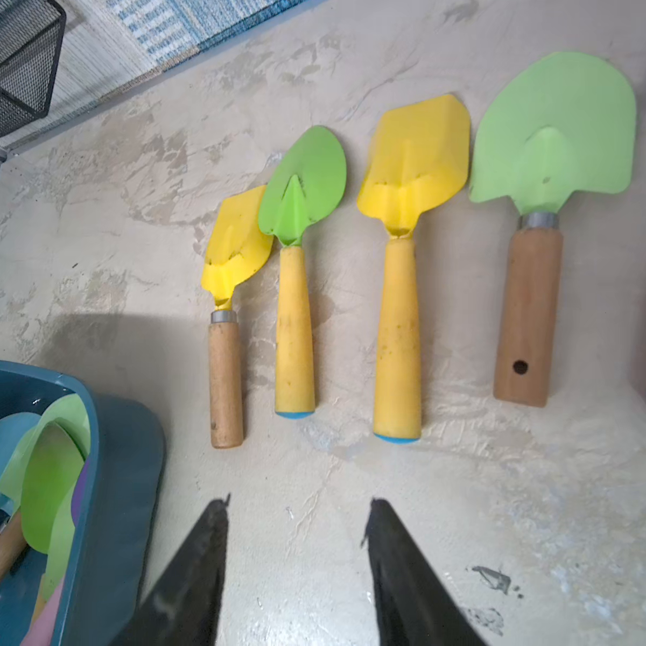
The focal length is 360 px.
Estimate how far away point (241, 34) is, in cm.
37.8
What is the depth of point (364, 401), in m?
0.22
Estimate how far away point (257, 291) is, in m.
0.28
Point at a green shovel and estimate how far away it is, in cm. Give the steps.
Position in the image: (557, 126)
Edges: (522, 403), (567, 52)
Apparent size = √((567 − 522)² + (403 − 52)²) = 354 px
Actual size ≈ 19.2 cm
Distance = focal length × actual size ÷ apparent size = 360 × 19.2 ÷ 354 = 19.5 cm
